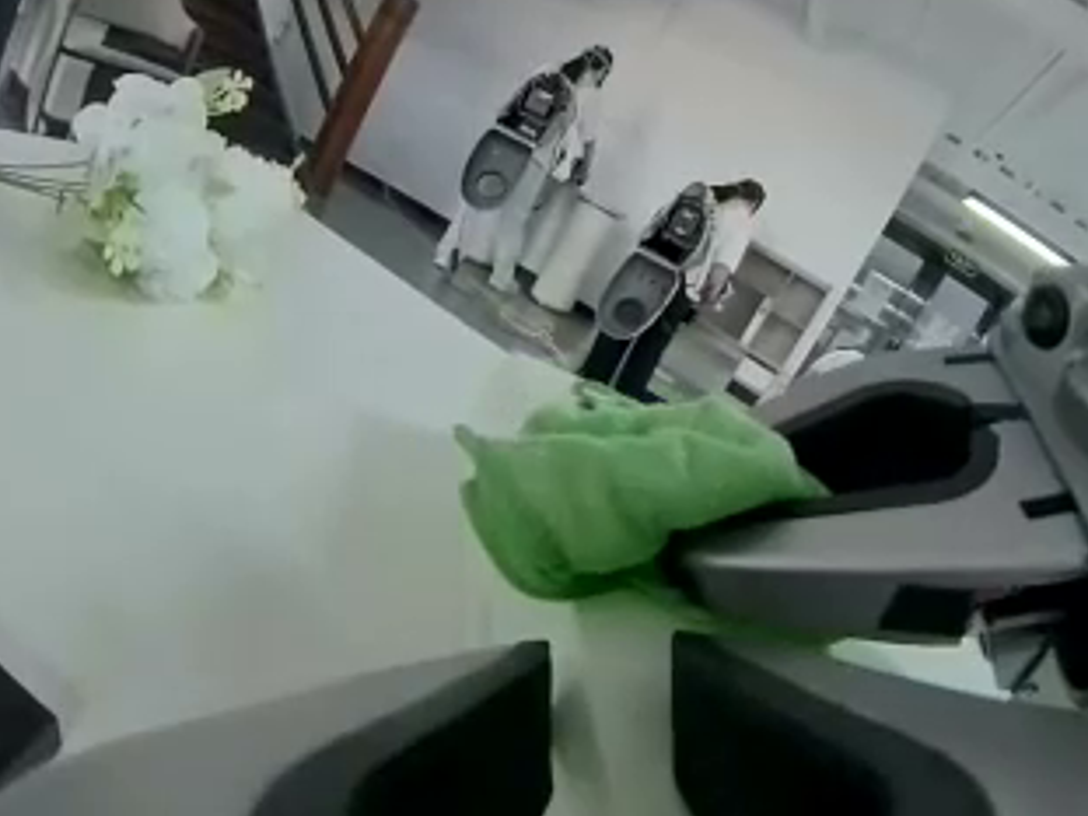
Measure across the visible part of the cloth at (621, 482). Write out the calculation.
Physical size: about 8.3 cm
Edges: (472, 535), (772, 429)
Apparent size = sqrt((772 - 472)^2 + (535 - 429)^2) = 318 px
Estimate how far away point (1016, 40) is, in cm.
203.6
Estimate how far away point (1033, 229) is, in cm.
342.0
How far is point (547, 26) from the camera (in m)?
3.345
